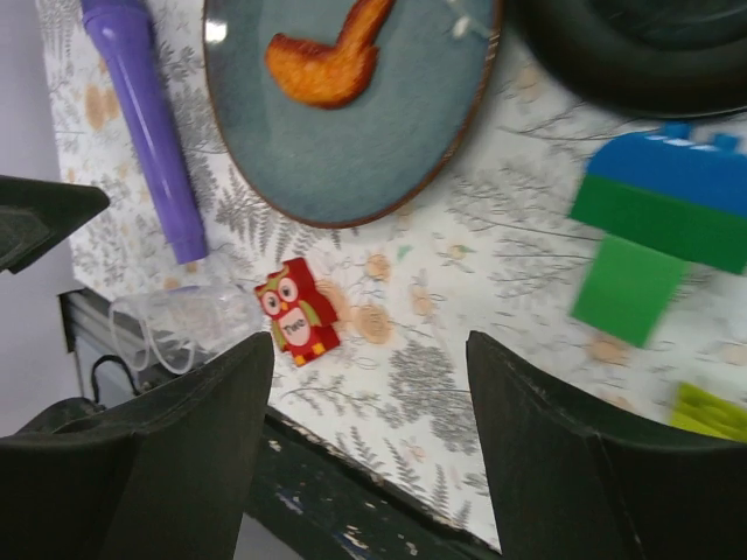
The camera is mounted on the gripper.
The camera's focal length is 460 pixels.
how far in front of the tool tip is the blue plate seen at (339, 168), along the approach About 0.150m.
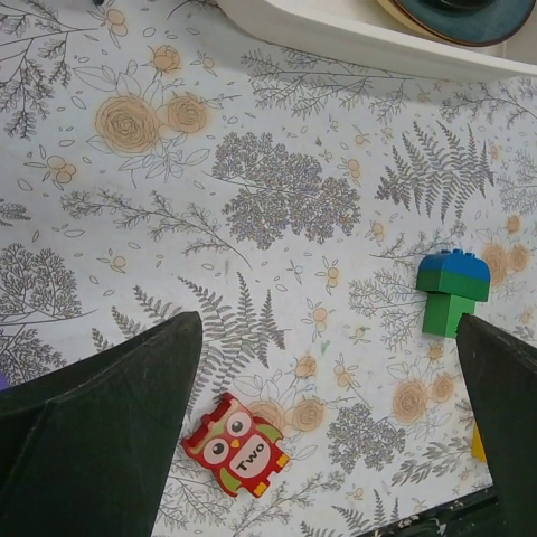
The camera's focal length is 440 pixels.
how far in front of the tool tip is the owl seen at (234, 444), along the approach About 0.022m.
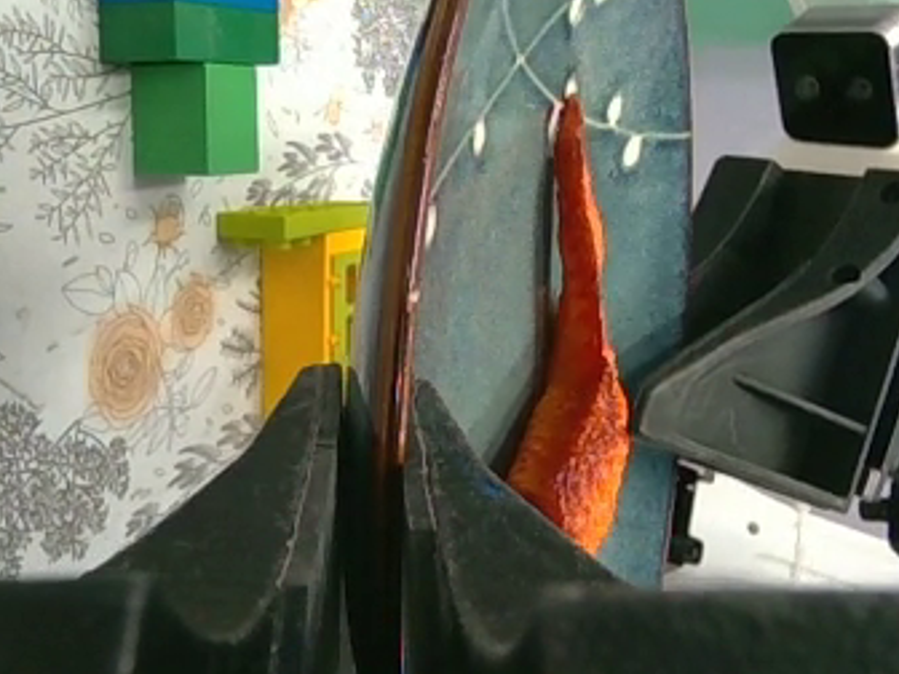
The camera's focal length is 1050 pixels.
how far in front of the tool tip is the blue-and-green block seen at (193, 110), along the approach About 0.186m.
